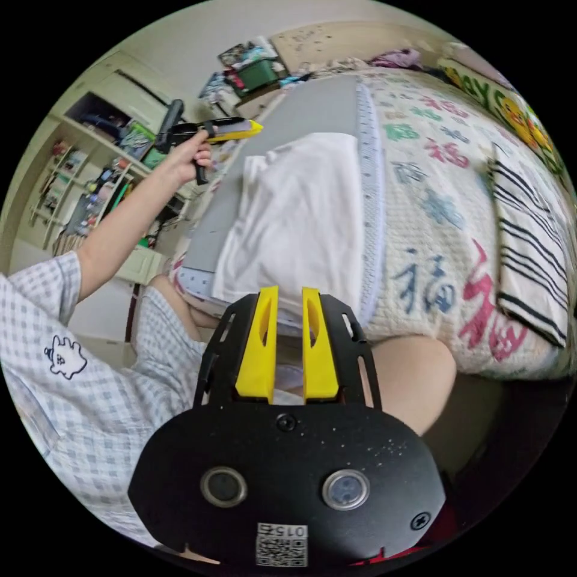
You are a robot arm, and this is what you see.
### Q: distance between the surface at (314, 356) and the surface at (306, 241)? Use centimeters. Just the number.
25.1

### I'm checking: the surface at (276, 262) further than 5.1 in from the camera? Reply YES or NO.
YES.

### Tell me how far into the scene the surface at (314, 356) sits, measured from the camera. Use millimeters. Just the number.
72

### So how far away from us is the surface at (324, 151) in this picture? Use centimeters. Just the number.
28.4

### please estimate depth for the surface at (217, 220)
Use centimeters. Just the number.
42.6

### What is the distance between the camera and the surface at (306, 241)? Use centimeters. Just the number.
29.1

